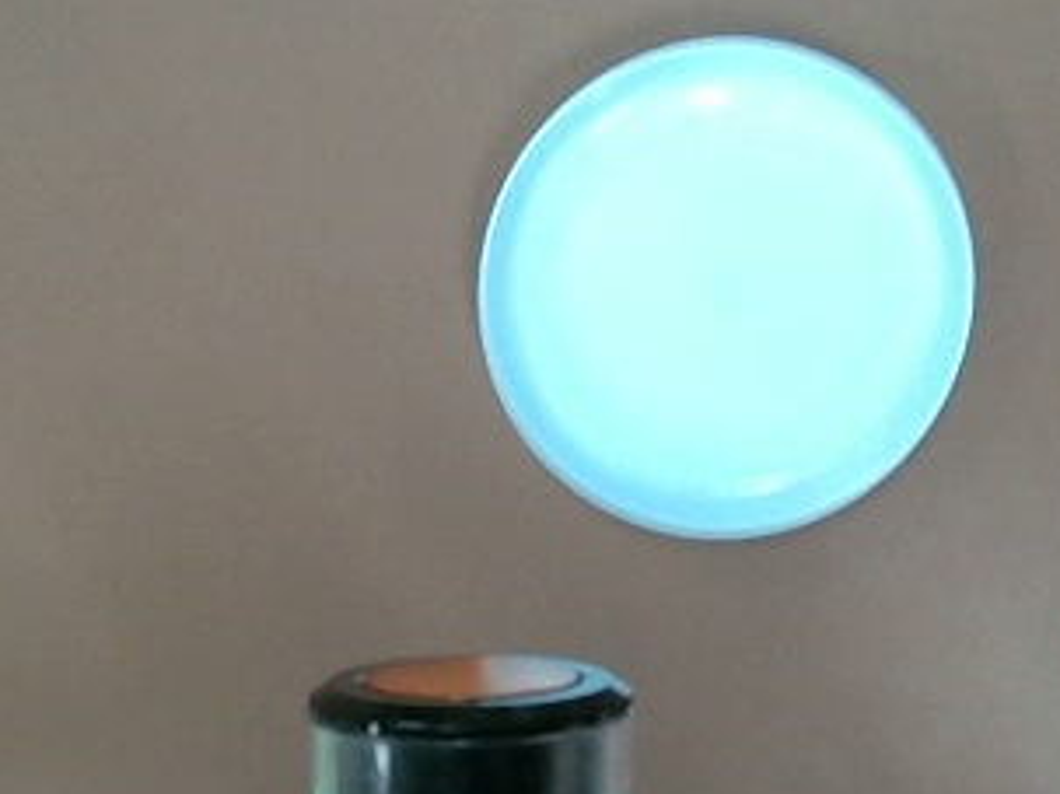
> Let's figure out how wide the light blue plate at (729, 243) is. (Unit: centimeters) A rough figure will do.
Roughly 19 centimeters.
